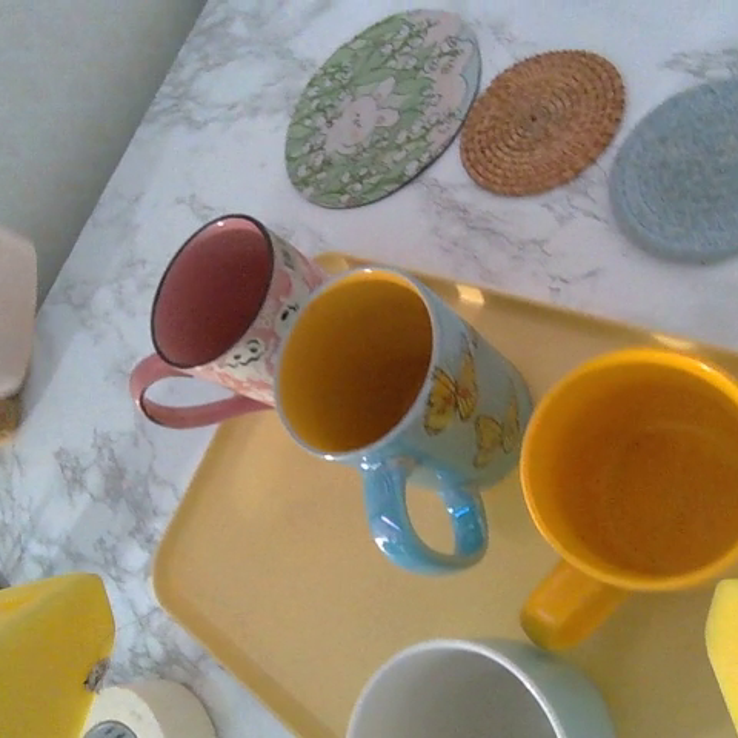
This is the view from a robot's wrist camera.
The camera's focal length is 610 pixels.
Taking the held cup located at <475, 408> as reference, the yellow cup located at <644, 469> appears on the right side in the photo.
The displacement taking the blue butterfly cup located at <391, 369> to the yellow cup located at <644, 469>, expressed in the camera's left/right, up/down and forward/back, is 5 inches to the right, 2 inches down and 2 inches back.
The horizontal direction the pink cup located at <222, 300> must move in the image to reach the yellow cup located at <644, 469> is right.
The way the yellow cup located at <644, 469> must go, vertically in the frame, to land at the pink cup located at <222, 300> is up.
